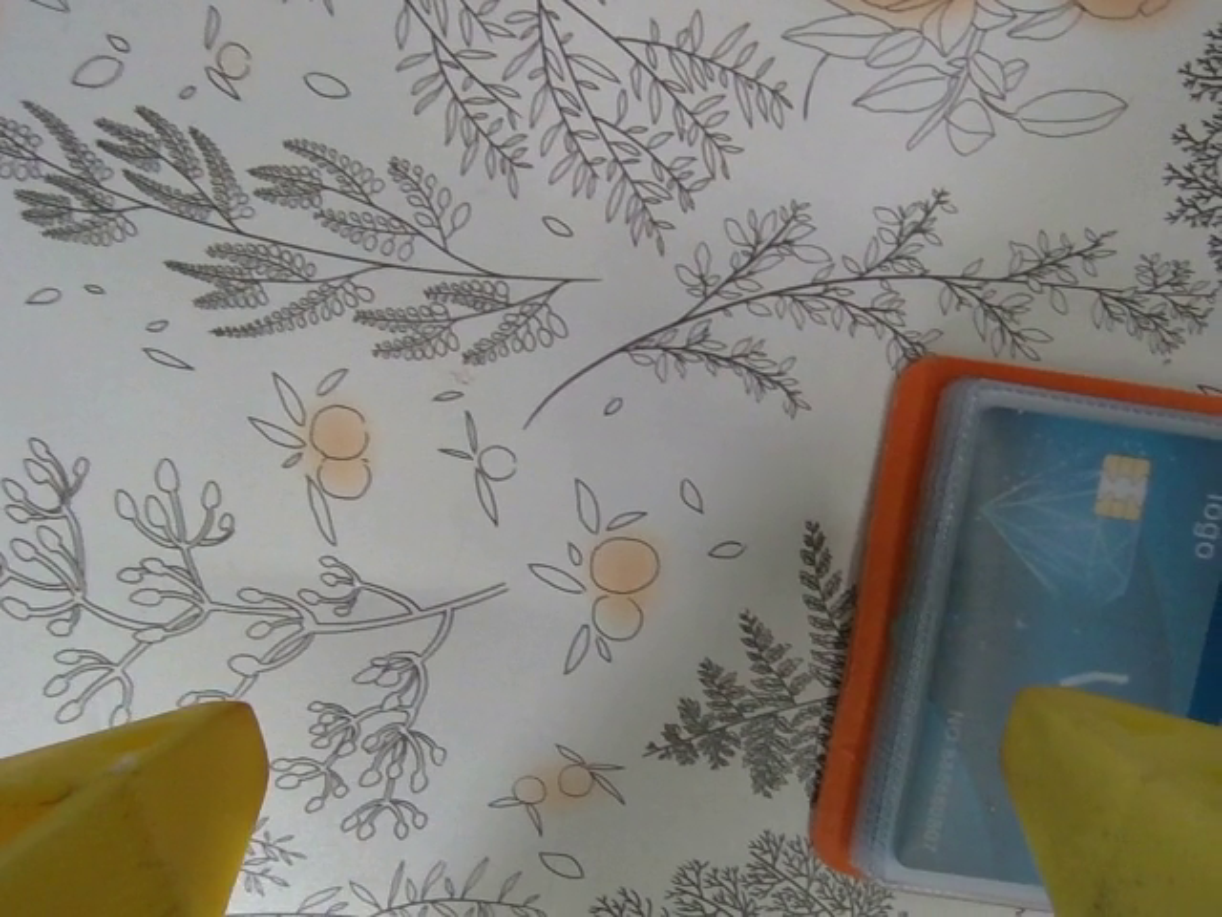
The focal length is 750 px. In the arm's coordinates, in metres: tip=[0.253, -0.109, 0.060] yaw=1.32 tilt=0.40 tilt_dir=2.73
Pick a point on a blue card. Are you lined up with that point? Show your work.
Blue card: at (1079, 612)
Spot straight below the gripper: (612, 626)
Offset right in the image ≈ 0.083 m
Offset up in the image ≈ 0.004 m
Image right, in the arm's axes = (cos(yaw), sin(yaw)) = (cos(1.32), sin(1.32)) = (0.248, 0.969)
Image up, in the arm's axes = (-sin(yaw), cos(yaw)) = (-0.969, 0.248)
Move = offset right · image right + offset up · image up = 0.083 · (0.248, 0.969) + 0.004 · (-0.969, 0.248) = (0.017, 0.081) m
New position = tip + move = (0.253, -0.109) + (0.017, 0.081) = (0.270, -0.028) m
Distance to move = √(0.017² + 0.081²) = 0.083 m
Lined up (within 0.02 m)? 0.083 ≥ 0.02, so no
